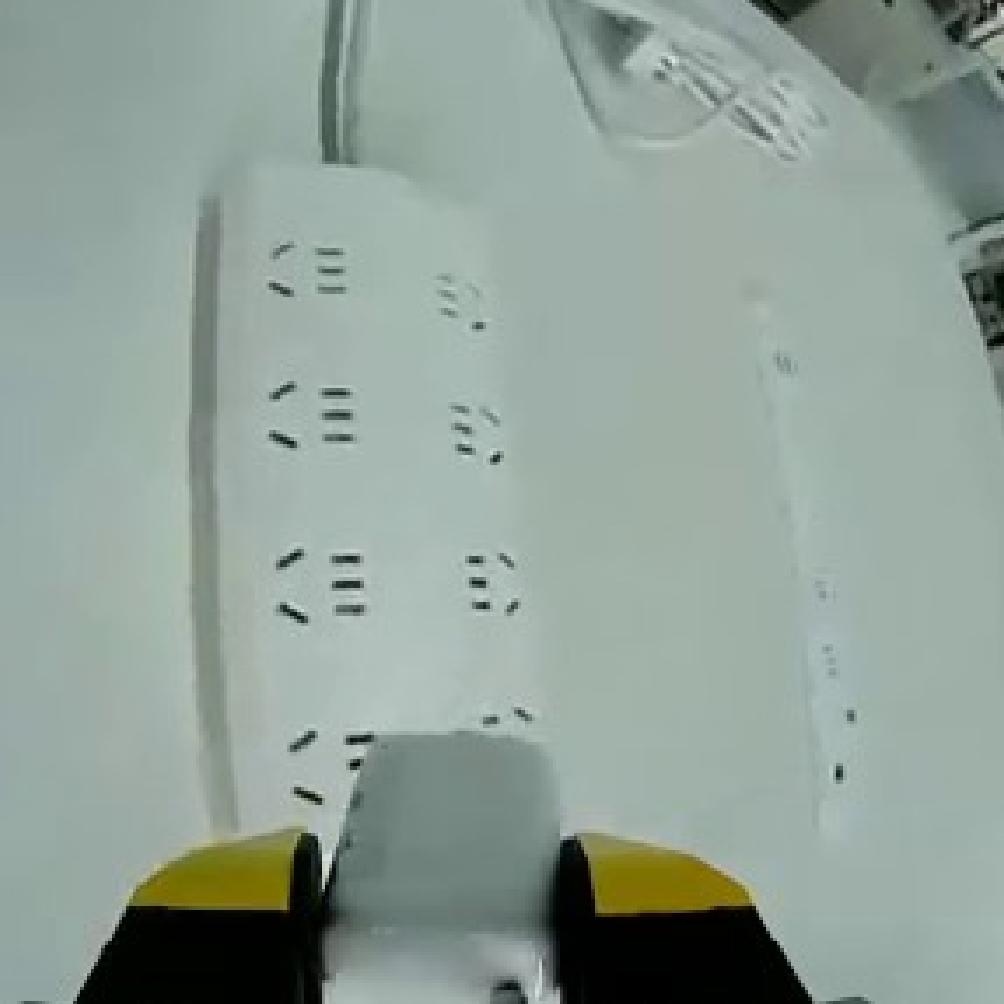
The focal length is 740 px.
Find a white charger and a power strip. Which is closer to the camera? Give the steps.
White charger: at (446, 848), depth ≈ 9.8 cm
Power strip: at (355, 543), depth ≈ 18.8 cm
Depths: 9.8 < 18.8
Answer: white charger
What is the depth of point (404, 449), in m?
0.201
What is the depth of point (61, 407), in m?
0.185
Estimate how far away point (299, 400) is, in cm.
19.2
